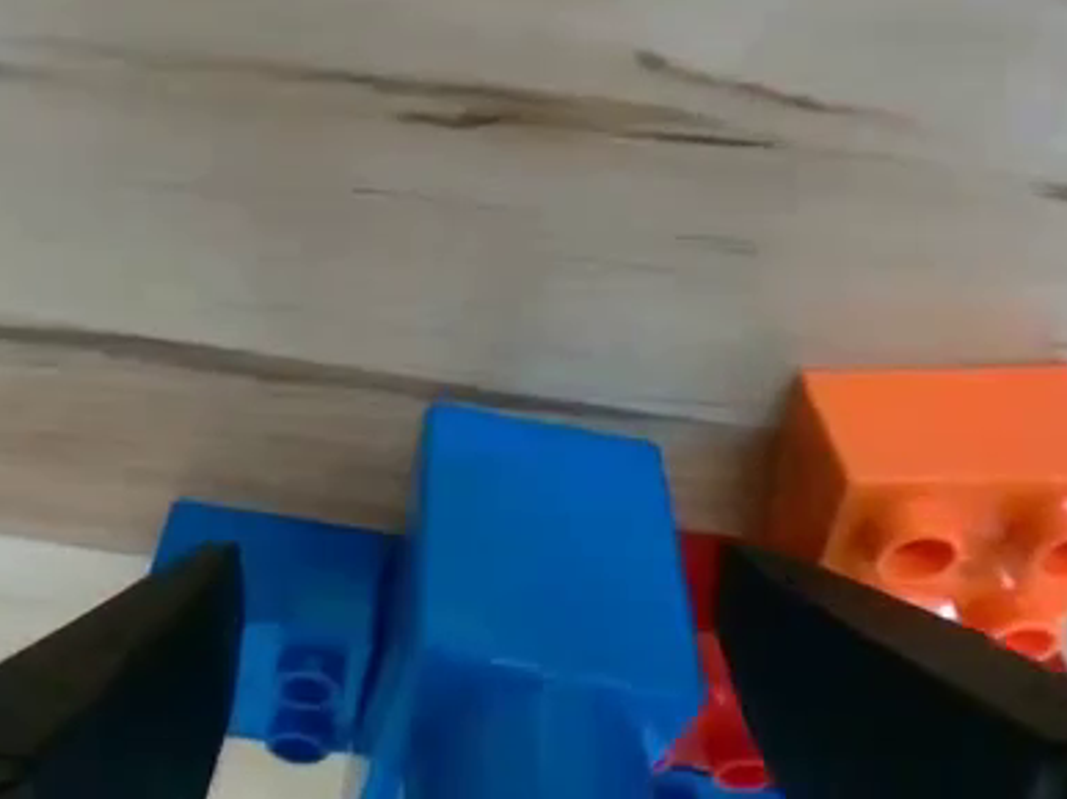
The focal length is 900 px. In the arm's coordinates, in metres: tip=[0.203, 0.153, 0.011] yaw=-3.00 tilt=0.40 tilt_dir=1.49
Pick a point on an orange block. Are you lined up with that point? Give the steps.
Orange block: pixel (963, 508)
Where the gripper would land: (492, 573)
Error right in the image ≈ 0.051 m
Error up in the image ≈ 0.013 m
Image right, in the arm's axes = (cos(yaw), sin(yaw)) = (cos(-3.00), sin(-3.00)) = (-0.990, -0.141)
Image up, in the arm's axes = (-sin(yaw), cos(yaw)) = (0.141, -0.990)
Move = error right * image right + error up * image up = 0.051 * (-0.990, -0.141) + 0.013 * (0.141, -0.990) = (-0.049, -0.020) m
New position = tip + move = (0.203, 0.153) + (-0.049, -0.020) = (0.154, 0.133) m
Length of the move = sqrt((-0.049)^2 + (-0.020)^2) = 0.053 m
Lined up (within 0.02 m)? 0.053 >= 0.02, so no
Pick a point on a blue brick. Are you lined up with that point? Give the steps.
Blue brick: pixel (533, 610)
Where the gripper would land: (492, 573)
Error right in the image ≈ 0.003 m
Error up in the image ≈ 0.009 m, after correcting for the viewing angle (in raw pixels, the point is below the landing spot)
Image right, in the arm's axes = (cos(yaw), sin(yaw)) = (cos(-3.00), sin(-3.00)) = (-0.990, -0.141)
Image up, in the arm's axes = (-sin(yaw), cos(yaw)) = (0.141, -0.990)
Move = error right * image right + error up * image up = 0.003 * (-0.990, -0.141) + 0.009 * (0.141, -0.990) = (-0.002, -0.009) m
New position = tip + move = (0.203, 0.153) + (-0.002, -0.009) = (0.201, 0.144) m
Length of the move = sqrt((-0.002)^2 + (-0.009)^2) = 0.009 m
Lined up (within 0.02 m)? 0.009 < 0.02, so yes
